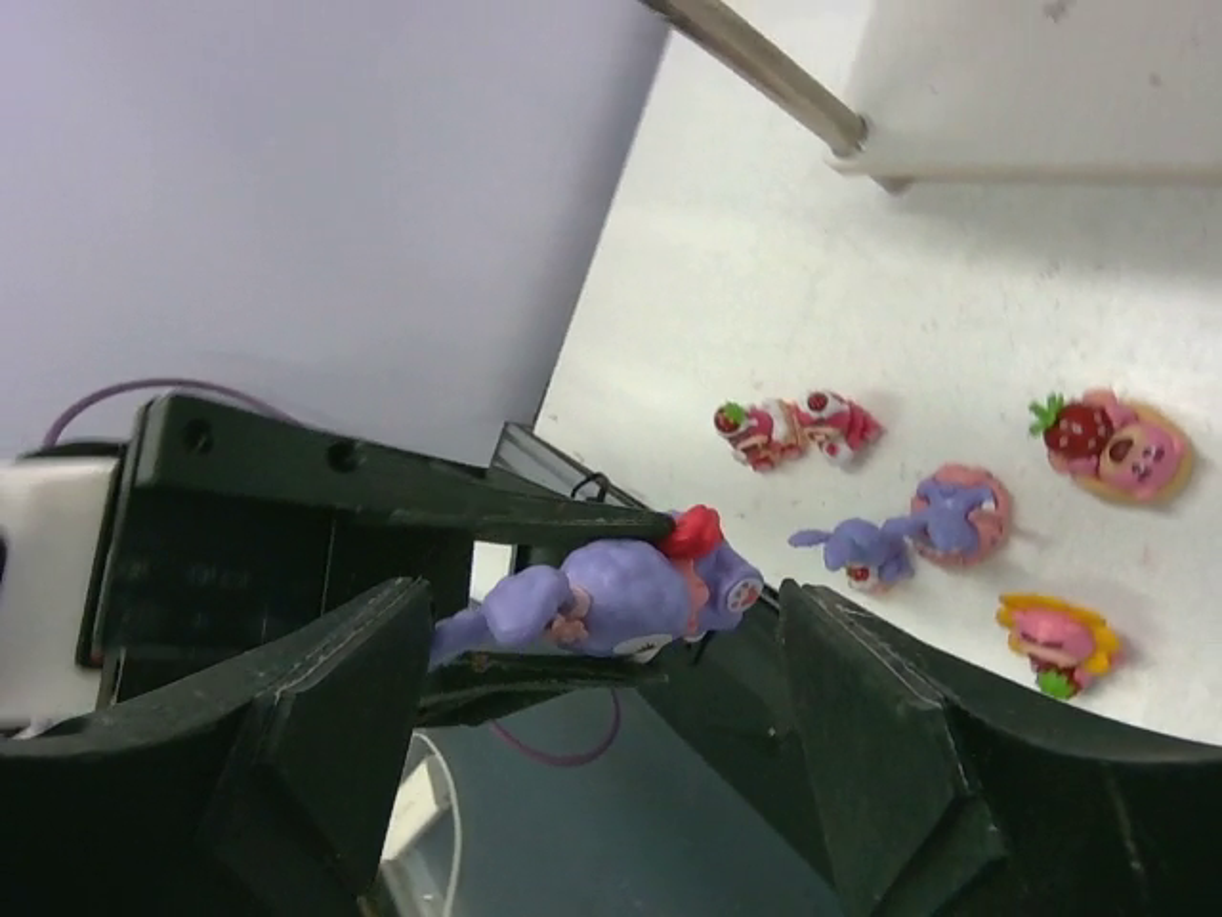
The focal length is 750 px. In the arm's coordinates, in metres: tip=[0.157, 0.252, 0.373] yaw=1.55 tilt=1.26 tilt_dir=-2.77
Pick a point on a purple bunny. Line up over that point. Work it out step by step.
Purple bunny: at (621, 597)
Where the gripper would land: (1138, 592)
Offset right in the picture ≈ -0.012 m
Offset up in the picture ≈ -0.008 m
Picture right, in the arm's axes = (cos(yaw), sin(yaw)) = (cos(1.55), sin(1.55)) = (0.021, 1.000)
Picture up, in the arm's axes = (-sin(yaw), cos(yaw)) = (-1.000, 0.021)
Move = offset right × picture right + offset up × picture up = -0.012 × (0.021, 1.000) + (-0.008) × (-1.000, 0.021) = (0.008, -0.012) m
Target = tip + move = (0.157, 0.252) + (0.008, -0.012) = (0.165, 0.240) m
Distance to move = √(0.008² + (-0.012)²) = 0.014 m
Lined up to begin with (within 0.02 m)? 0.014 < 0.02, so yes
